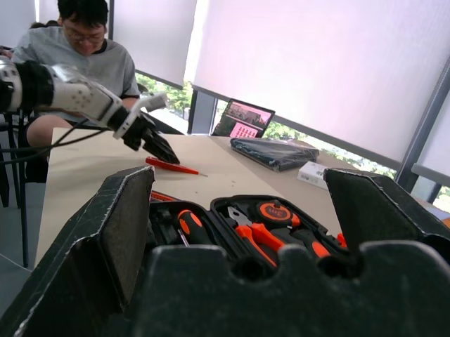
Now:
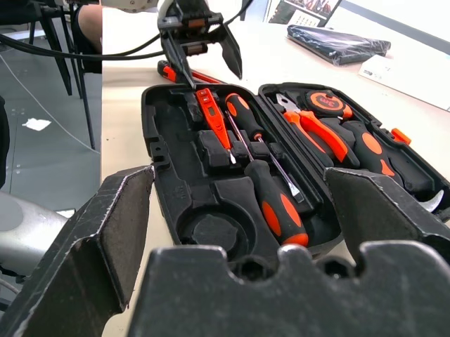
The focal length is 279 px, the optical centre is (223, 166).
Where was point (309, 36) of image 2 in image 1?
[250, 147]
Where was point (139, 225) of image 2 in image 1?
on the gripper
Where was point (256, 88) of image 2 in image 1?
[208, 203]
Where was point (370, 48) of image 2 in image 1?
[303, 155]
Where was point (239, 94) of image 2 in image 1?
[191, 210]
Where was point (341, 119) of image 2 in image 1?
[290, 229]
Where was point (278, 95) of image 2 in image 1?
[229, 208]
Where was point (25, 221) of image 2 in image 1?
out of view
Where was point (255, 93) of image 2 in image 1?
[207, 208]
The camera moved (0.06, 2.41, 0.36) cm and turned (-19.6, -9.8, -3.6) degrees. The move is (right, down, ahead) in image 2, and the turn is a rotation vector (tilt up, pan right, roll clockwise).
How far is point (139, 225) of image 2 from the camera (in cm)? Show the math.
Same point in image 1: it moves with the camera, so can't triangulate
Depth ≈ 8.2 cm
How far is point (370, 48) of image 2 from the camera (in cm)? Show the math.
Same point in image 1: (303, 155)
Lens distortion: small
Corrected for the turn = (303, 155) rotated by (19.6, 9.8, 3.6) degrees = (371, 57)
Shift in y = 57 - 48 = 9 px, too small to triangulate
Depth ≈ 64.4 cm
